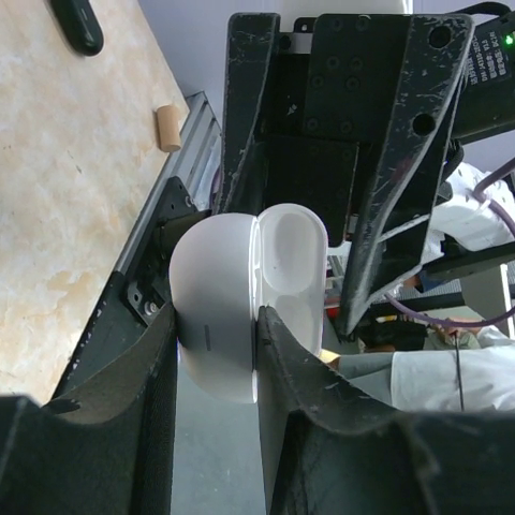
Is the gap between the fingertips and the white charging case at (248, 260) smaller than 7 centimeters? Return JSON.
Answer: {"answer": true}
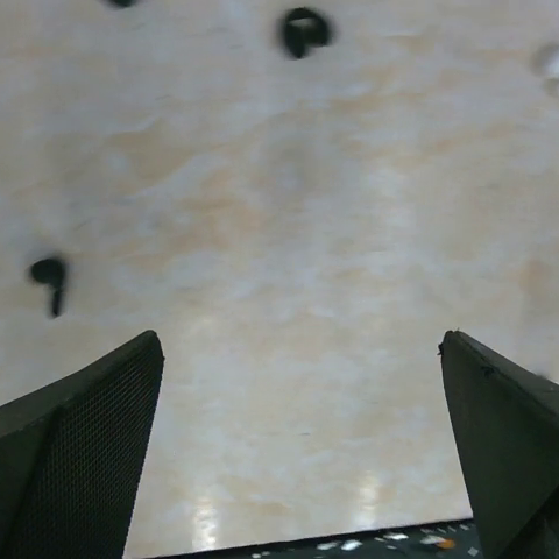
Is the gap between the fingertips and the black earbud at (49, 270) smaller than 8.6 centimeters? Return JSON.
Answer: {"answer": false}
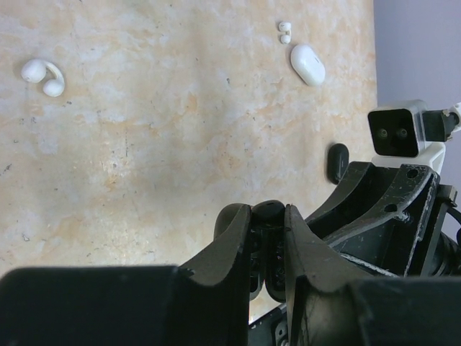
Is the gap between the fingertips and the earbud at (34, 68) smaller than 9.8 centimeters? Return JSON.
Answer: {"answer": false}
